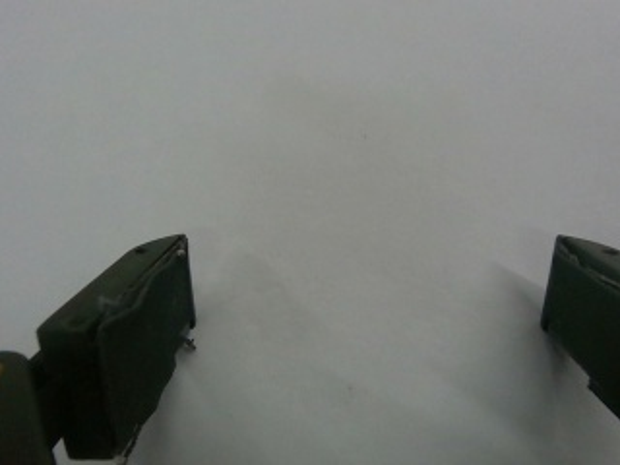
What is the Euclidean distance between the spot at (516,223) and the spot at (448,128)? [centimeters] Approx. 3.8 cm
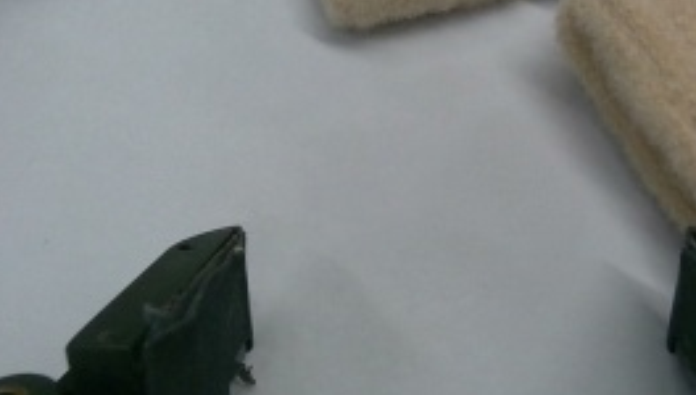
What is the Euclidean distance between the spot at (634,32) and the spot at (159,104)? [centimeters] Approx. 10.8 cm
